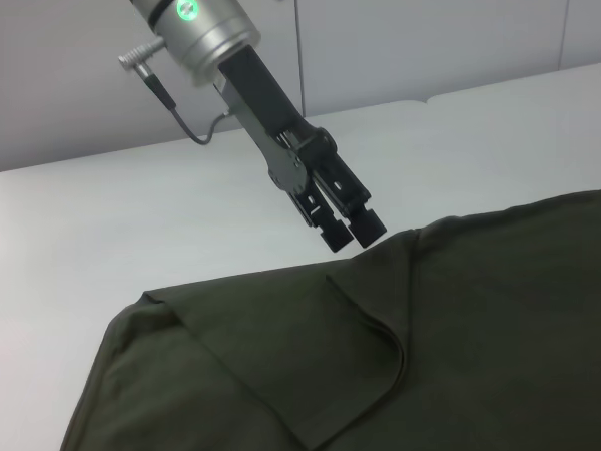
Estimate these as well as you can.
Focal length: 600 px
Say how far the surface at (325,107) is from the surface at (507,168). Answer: 28.8 cm
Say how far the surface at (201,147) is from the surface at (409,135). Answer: 24.8 cm
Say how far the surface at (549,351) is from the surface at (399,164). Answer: 30.1 cm
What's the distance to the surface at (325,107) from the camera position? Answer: 82.4 cm
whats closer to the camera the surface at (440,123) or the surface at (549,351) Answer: The surface at (549,351)
